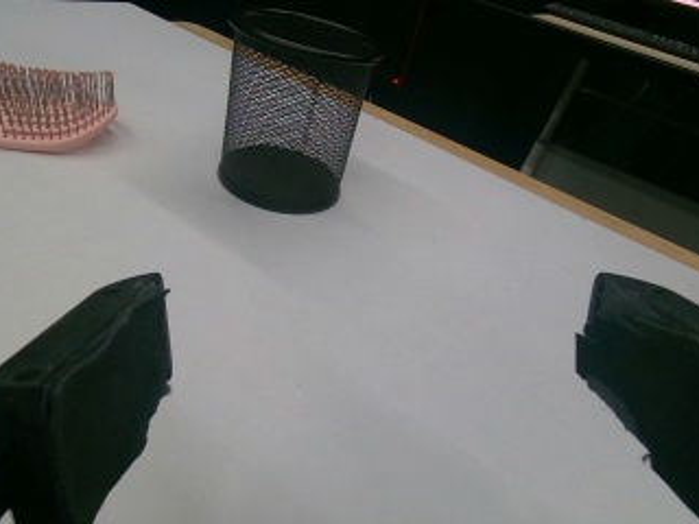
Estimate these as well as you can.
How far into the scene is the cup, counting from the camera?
10.1 in
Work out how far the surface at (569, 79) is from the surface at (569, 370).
59.3 in
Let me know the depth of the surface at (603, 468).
7.8 in
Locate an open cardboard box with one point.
Not in frame
